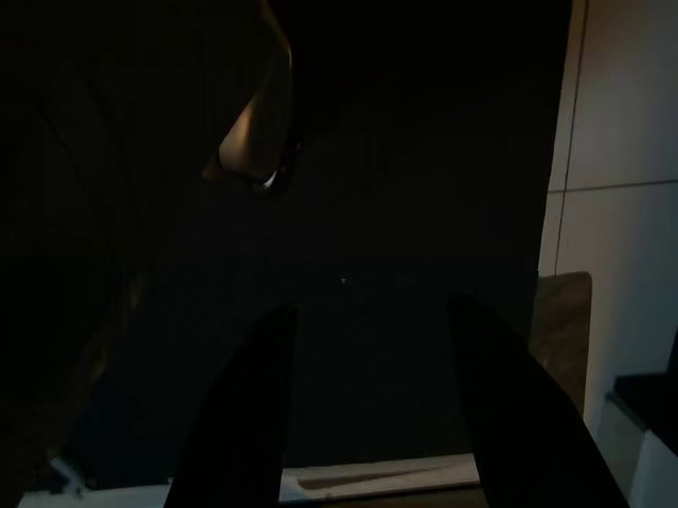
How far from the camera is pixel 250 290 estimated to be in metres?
0.611

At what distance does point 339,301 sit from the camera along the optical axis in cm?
63.0

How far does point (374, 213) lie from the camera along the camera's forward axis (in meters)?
0.583

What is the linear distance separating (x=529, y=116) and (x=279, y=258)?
382mm

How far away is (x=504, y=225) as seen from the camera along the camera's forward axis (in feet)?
1.986

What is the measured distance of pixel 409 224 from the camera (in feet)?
1.939

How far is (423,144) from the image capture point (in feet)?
1.825

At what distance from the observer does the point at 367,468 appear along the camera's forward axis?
0.778m

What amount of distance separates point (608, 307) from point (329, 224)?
1.577 ft

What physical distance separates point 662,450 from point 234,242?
779 millimetres

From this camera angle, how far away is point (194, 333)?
24.79 inches

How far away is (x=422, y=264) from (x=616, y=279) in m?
0.325

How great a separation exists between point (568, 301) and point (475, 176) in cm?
27.5

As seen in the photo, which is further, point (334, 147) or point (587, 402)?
point (587, 402)

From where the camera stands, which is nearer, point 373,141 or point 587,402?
point 373,141

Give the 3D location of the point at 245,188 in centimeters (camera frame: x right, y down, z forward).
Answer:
(-12.5, -7.7, 56.0)

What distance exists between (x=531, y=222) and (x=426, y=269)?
163 millimetres

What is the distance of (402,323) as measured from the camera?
651mm

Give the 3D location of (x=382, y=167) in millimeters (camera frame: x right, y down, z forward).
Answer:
(56, -105, 563)

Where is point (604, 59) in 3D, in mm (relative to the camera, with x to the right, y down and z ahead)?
(347, -248, 561)
